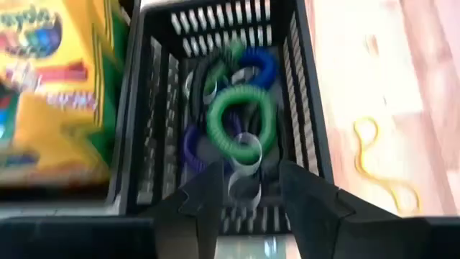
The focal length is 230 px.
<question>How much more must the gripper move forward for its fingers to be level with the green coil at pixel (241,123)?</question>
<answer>About 0.065 meters</answer>
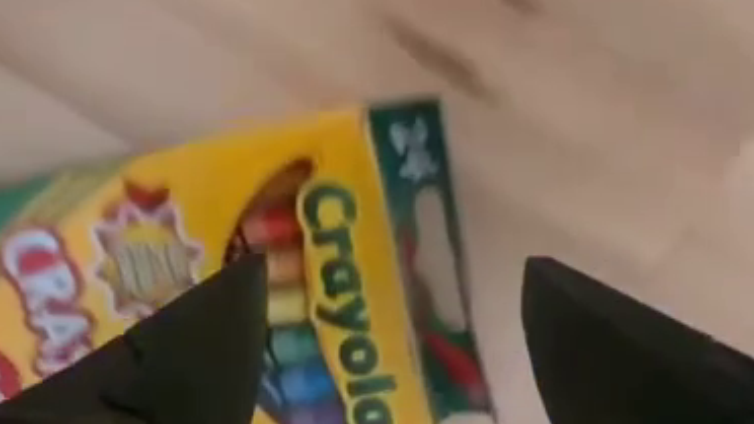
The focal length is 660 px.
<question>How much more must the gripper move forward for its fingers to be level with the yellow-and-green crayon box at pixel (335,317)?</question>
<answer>About 0.014 meters</answer>
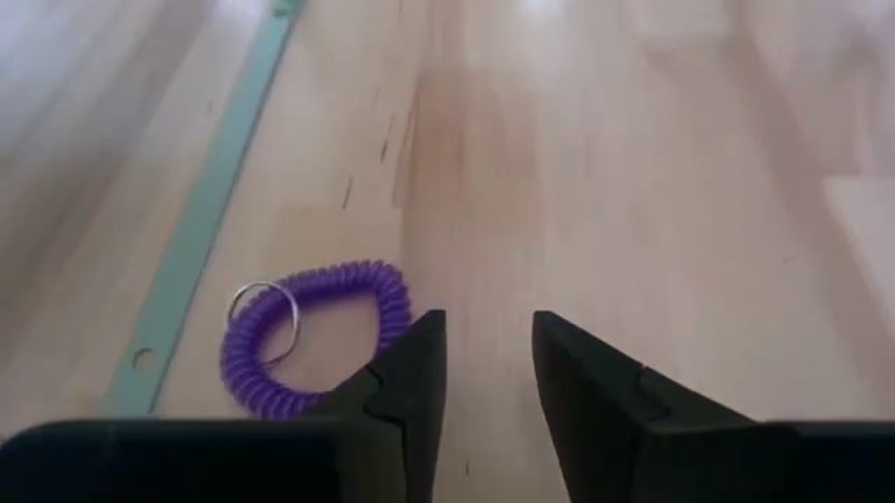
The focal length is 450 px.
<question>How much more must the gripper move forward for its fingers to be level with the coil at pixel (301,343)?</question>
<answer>About 0.016 meters</answer>
